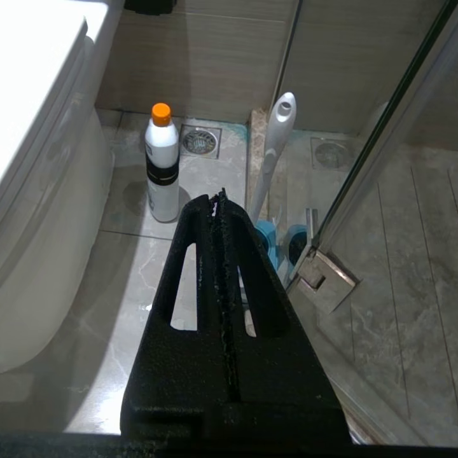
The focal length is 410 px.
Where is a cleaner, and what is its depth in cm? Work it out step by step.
Position in the image: (162, 163)
Edges: (145, 164), (179, 162)
Apparent span = √((179 − 145)² + (164 − 162)²) = 34 px
Actual span ≈ 6.2 cm
Distance = focal length × actual span ÷ apparent span = 410 × 6.2 ÷ 34 = 74.8 cm
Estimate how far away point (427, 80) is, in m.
0.28
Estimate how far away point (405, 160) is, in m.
0.32
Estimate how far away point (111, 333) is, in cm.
76.6
